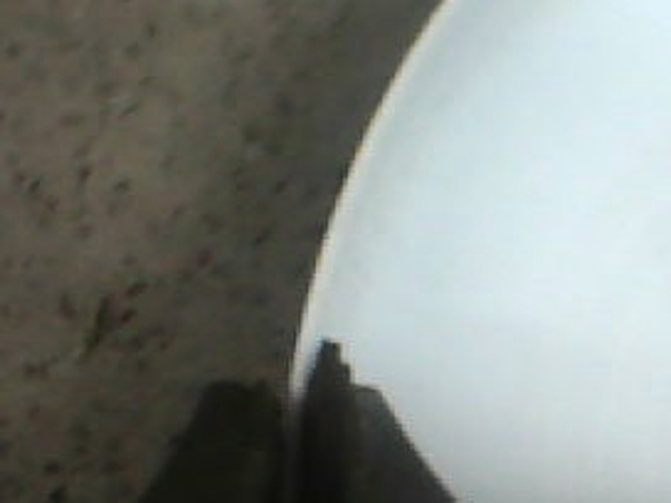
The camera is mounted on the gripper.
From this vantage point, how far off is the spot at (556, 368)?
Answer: ~6.2 inches
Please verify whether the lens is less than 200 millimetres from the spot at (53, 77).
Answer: yes
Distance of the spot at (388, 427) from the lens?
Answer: ~4.3 inches
